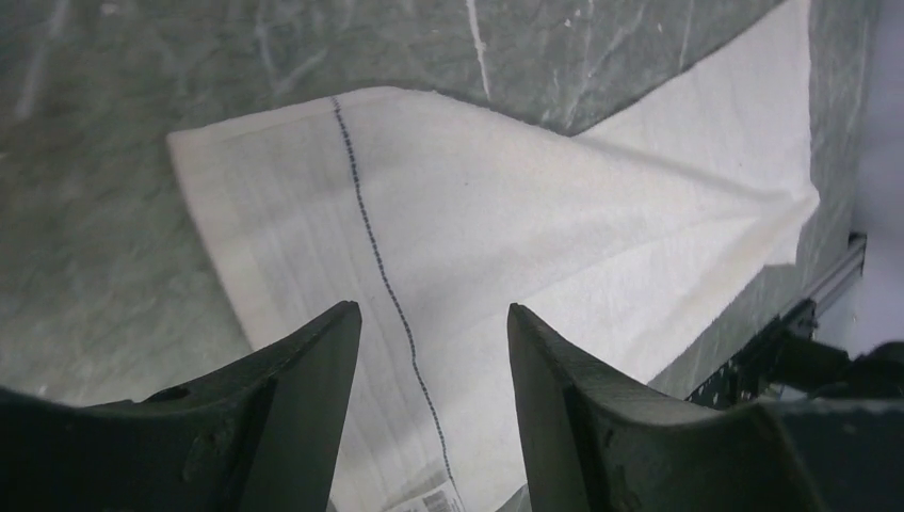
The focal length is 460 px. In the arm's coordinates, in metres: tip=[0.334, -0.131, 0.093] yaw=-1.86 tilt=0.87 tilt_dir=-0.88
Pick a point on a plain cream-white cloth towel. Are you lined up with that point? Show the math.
Plain cream-white cloth towel: at (384, 197)
Where the gripper would land if it went straight down: (336, 263)
Offset right in the image: about 0.025 m
Offset up in the image: about 0.030 m
Image right, in the arm's axes = (cos(yaw), sin(yaw)) = (cos(-1.86), sin(-1.86)) = (-0.285, -0.958)
Image up, in the arm's axes = (-sin(yaw), cos(yaw)) = (0.958, -0.285)
Move = offset right * image right + offset up * image up = 0.025 * (-0.285, -0.958) + 0.030 * (0.958, -0.285) = (0.022, -0.033) m
New position = tip + move = (0.334, -0.131) + (0.022, -0.033) = (0.356, -0.164) m
Distance to move = sqrt(0.022^2 + (-0.033)^2) = 0.040 m
Lined up (within 0.02 m)? 0.040 >= 0.02, so no
